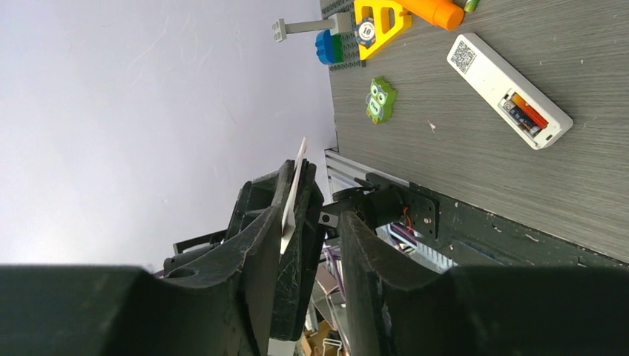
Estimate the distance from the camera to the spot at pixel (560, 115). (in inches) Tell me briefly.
Approximately 11.3 inches.
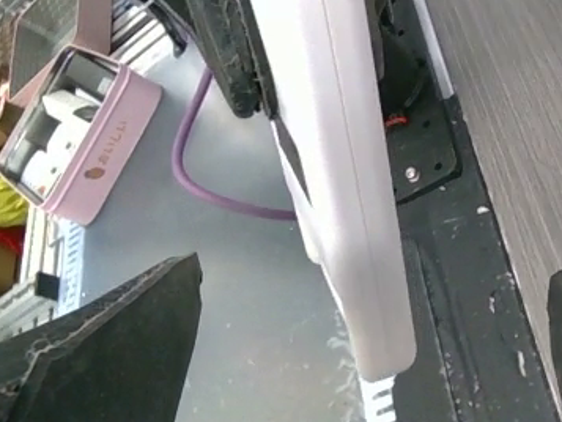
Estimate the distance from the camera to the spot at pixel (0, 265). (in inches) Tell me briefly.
Approximately 107.4 inches.
